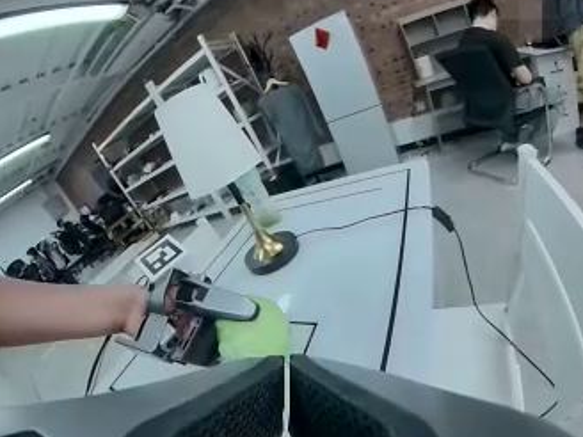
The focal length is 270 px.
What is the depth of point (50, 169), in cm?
503.2
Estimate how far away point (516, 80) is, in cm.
120.8
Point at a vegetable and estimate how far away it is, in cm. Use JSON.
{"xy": [253, 331], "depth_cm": 29.3}
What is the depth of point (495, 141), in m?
2.066
